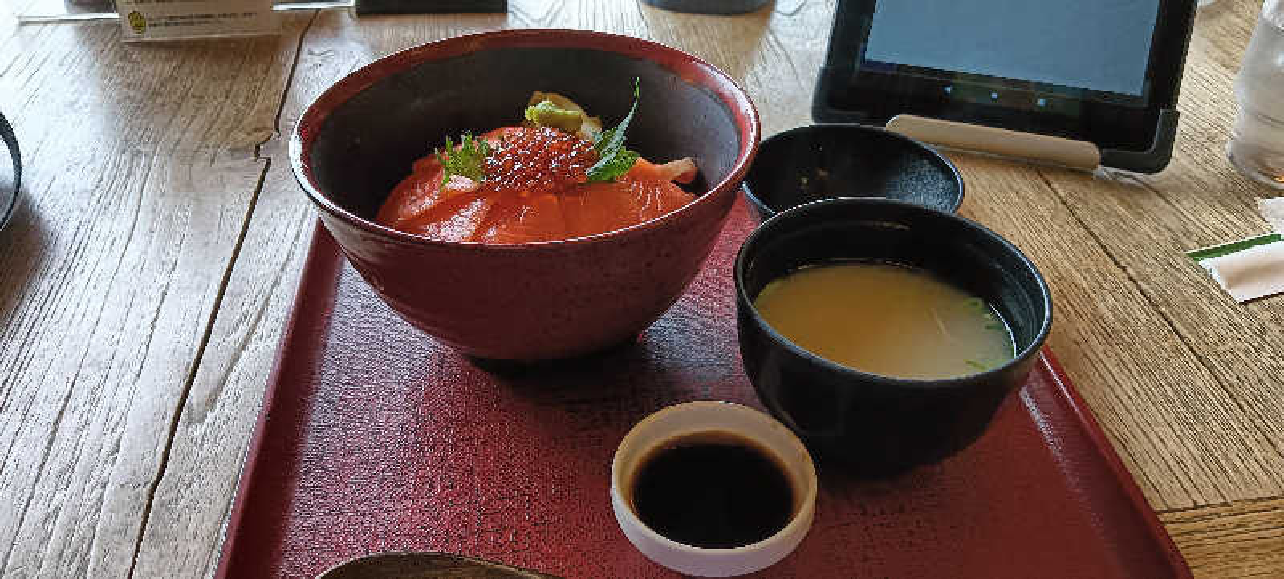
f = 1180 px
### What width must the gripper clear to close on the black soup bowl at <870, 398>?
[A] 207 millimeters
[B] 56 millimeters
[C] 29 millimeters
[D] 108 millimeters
[D] 108 millimeters

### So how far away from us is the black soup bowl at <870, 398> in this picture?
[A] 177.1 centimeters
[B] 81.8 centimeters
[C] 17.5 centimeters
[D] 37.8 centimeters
[D] 37.8 centimeters

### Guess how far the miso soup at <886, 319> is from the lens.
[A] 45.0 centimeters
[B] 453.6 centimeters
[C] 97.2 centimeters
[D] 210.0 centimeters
[A] 45.0 centimeters

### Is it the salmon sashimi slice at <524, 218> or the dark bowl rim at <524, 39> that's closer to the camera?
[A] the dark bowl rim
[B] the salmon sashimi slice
[B] the salmon sashimi slice

